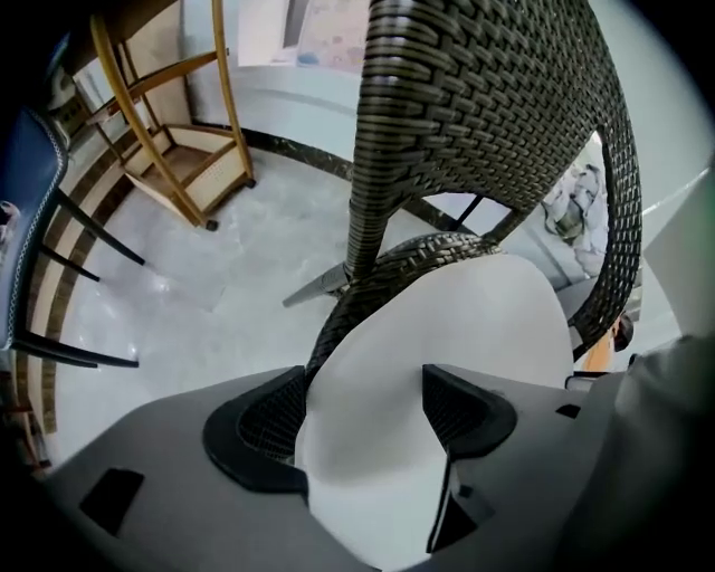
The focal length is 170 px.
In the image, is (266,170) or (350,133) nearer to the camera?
(350,133)

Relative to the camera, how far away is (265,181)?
1.783 feet

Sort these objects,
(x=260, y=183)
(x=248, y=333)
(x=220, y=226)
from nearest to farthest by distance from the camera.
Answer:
(x=248, y=333) → (x=220, y=226) → (x=260, y=183)

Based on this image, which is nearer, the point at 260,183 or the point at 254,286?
the point at 254,286

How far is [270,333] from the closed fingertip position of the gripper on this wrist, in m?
0.402

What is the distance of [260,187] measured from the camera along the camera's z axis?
53.2 centimetres

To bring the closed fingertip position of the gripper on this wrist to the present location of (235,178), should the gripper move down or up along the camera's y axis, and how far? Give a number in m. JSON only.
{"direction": "up", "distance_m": 0.411}

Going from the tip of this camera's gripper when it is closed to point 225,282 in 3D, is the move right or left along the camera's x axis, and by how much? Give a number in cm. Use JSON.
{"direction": "left", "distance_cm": 40.5}

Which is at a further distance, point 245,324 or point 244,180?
point 244,180

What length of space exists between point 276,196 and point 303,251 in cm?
25.6

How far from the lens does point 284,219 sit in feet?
1.698

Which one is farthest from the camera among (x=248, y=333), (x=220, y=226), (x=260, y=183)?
(x=260, y=183)

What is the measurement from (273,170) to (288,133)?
159 millimetres

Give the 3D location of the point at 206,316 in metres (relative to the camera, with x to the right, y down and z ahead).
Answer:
(-0.439, 0.094, 0.378)

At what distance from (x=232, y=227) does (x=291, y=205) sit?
211 mm

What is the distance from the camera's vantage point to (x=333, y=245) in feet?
1.746

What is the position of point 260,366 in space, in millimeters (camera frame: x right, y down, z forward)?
(-265, 221, 384)

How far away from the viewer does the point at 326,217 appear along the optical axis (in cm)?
55.6

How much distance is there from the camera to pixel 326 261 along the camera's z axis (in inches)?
20.15

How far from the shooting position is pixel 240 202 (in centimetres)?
49.6

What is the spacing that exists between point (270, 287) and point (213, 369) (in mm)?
285

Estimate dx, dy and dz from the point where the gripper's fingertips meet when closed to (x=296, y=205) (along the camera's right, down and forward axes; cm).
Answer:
(-23.3, -33.0, 43.3)

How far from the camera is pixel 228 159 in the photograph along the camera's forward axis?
0.369 meters

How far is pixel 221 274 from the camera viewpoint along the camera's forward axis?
0.421m

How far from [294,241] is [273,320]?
0.806 ft

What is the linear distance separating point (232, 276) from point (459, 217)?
83.2 centimetres

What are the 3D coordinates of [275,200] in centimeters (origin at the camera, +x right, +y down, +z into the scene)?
(-30.3, -29.6, 53.0)
